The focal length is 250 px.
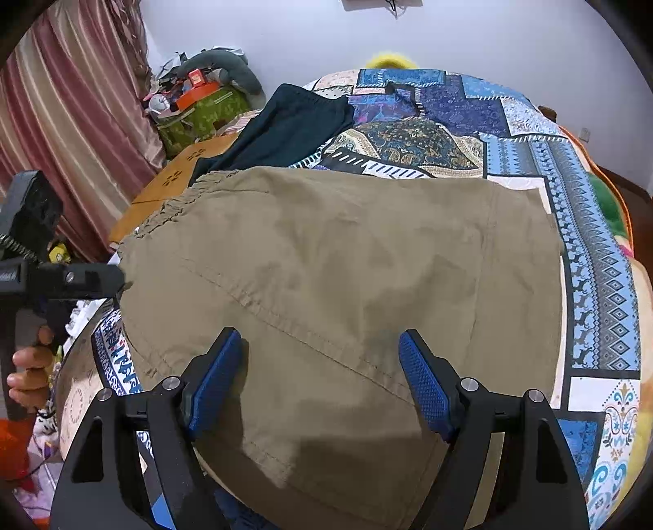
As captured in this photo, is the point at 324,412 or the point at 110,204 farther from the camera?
the point at 110,204

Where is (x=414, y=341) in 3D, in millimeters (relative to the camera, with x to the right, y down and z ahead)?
(40, 30, 98)

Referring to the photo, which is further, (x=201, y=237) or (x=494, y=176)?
(x=494, y=176)

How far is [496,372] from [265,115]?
542 millimetres

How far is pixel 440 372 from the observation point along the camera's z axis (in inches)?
3.03

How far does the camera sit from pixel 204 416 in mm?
64

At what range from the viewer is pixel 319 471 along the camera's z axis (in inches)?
3.13

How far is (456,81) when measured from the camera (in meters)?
0.434

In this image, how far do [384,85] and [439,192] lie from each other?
52.5 cm

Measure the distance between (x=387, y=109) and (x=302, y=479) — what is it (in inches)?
25.89

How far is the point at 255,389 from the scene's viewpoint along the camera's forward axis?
103 millimetres

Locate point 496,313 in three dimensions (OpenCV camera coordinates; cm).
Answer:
(10.7, 2.6, 12.4)

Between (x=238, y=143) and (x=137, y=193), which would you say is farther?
(x=137, y=193)

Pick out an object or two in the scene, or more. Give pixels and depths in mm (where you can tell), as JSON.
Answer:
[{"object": "cluttered green box", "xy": [200, 114], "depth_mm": 1183}, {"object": "pants", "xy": [347, 285], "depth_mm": 137}, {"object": "blue patchwork bedspread", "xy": [592, 285]}, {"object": "wooden board", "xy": [172, 184], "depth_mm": 654}]

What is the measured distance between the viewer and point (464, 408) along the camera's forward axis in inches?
2.38

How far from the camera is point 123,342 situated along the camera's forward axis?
0.125 metres

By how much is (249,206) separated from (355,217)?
77 mm

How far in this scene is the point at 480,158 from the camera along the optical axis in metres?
0.310
